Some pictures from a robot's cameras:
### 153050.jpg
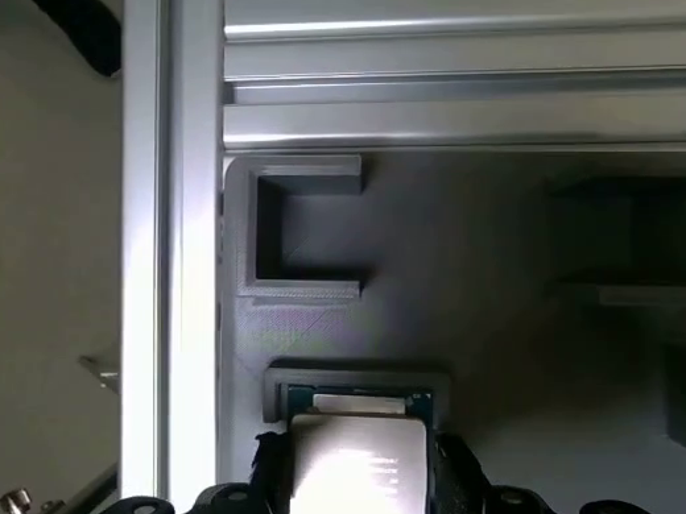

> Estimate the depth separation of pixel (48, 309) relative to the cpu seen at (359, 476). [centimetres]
90.8 cm.
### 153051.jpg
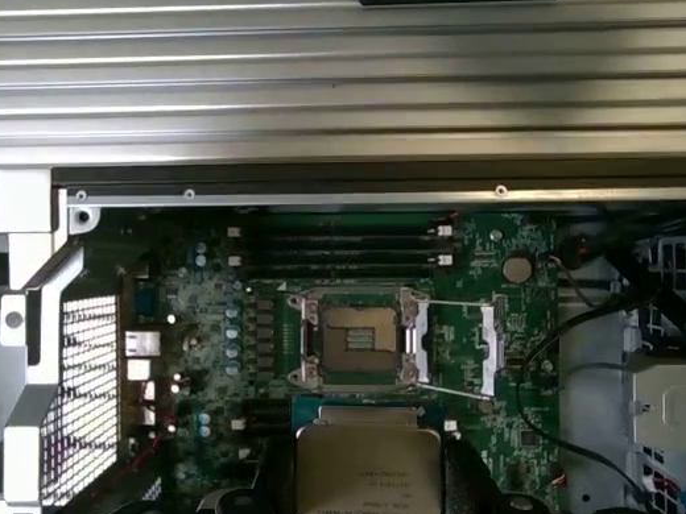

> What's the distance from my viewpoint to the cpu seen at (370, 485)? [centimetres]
13.9 cm.
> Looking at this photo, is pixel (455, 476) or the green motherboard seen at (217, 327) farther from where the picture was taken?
The green motherboard seen at (217, 327).
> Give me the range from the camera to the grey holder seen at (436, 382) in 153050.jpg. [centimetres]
16.4 cm.
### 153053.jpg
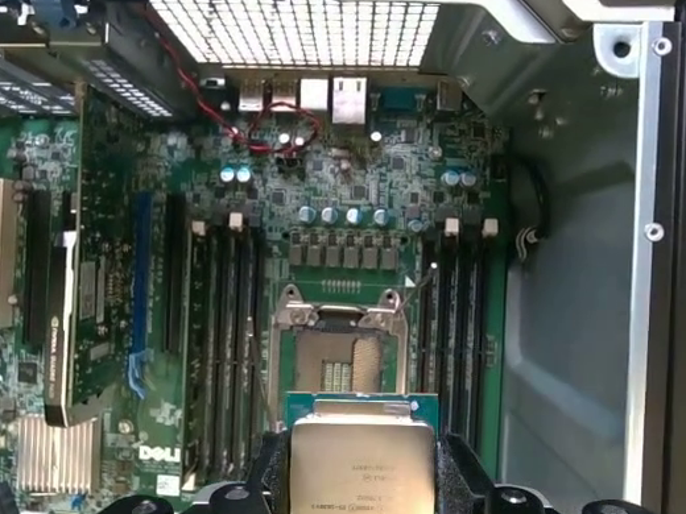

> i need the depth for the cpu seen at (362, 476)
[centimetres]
13.7 cm.
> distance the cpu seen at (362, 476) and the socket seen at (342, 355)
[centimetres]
15.4 cm.
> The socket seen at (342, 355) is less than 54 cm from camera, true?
Yes.
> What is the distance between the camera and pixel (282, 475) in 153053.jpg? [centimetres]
12.6 cm.
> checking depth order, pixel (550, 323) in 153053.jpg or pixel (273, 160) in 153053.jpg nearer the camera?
Pixel (550, 323) in 153053.jpg.
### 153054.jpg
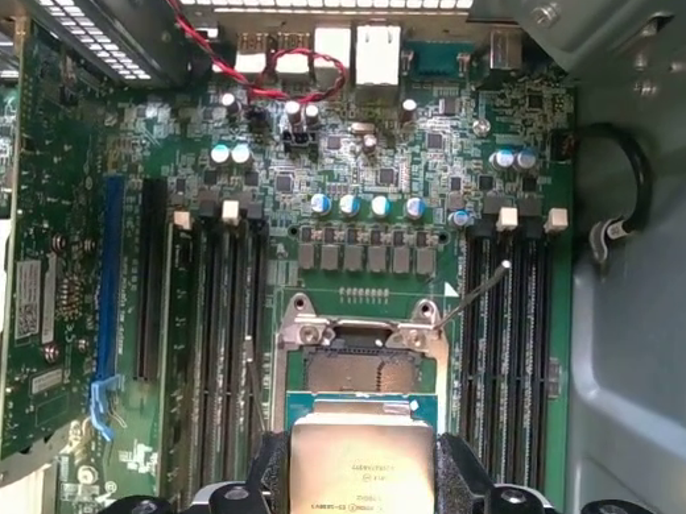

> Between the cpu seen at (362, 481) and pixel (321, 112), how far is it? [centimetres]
16.0 cm.
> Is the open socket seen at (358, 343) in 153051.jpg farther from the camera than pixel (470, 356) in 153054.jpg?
Yes.
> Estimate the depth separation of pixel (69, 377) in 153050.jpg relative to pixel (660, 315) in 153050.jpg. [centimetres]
89.2 cm.
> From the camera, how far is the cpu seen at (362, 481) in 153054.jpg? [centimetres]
13.7 cm.
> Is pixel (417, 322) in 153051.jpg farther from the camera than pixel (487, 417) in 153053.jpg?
Yes.
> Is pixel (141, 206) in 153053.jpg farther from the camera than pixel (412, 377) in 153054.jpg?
Yes.
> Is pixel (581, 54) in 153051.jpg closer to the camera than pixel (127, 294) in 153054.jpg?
No.
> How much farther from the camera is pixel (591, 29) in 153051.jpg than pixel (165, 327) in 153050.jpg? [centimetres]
21.8 cm.
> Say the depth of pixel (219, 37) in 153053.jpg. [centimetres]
22.4 cm.
